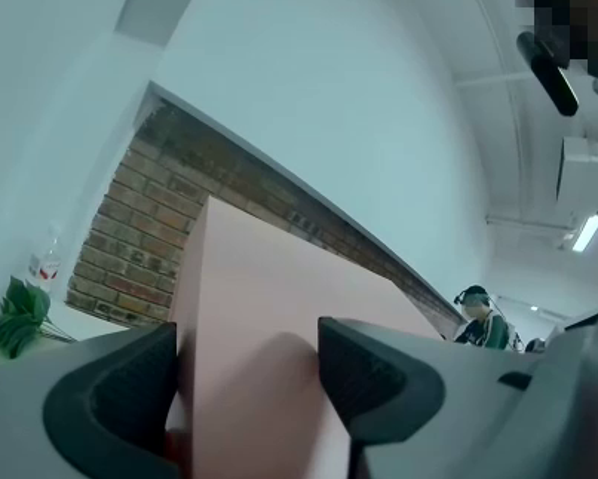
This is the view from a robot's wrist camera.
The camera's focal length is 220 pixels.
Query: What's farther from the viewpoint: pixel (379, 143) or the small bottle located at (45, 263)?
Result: Pixel (379, 143) is the more distant one.
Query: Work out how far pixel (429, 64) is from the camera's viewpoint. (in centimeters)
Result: It's 132.0 centimeters away.
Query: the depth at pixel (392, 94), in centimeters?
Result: 107.8 centimeters, roughly.
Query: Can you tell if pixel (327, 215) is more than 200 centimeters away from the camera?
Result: No
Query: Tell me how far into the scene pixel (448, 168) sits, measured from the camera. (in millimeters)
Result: That's 1705 millimeters.
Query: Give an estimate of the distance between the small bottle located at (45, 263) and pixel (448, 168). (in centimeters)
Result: 235.0 centimeters or so.
